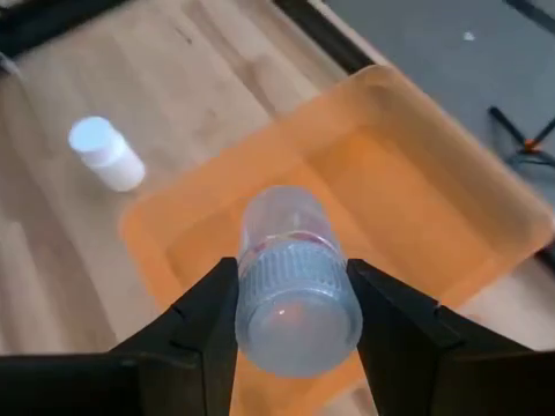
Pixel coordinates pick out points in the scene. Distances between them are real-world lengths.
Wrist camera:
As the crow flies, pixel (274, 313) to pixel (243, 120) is 32.0 centimeters.
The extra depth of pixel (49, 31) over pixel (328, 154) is 9.6 centimeters.
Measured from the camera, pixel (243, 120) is 38.4 centimeters away.
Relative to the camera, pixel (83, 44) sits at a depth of 44.8 centimeters.
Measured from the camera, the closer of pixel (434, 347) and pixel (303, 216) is pixel (434, 347).
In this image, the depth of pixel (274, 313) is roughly 8.6 centimeters.
